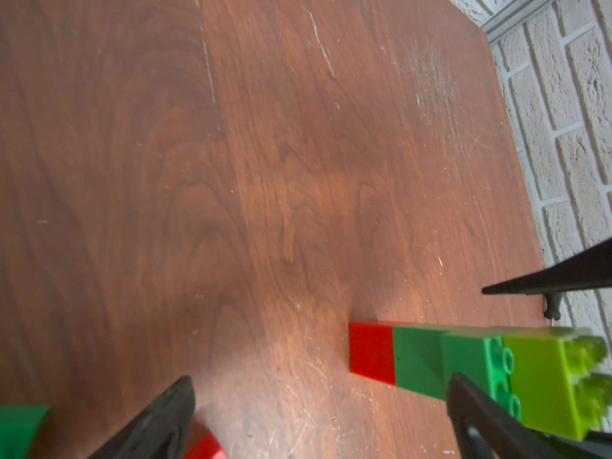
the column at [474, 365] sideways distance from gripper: 6.0 centimetres to the right
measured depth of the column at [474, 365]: 10.3 centimetres
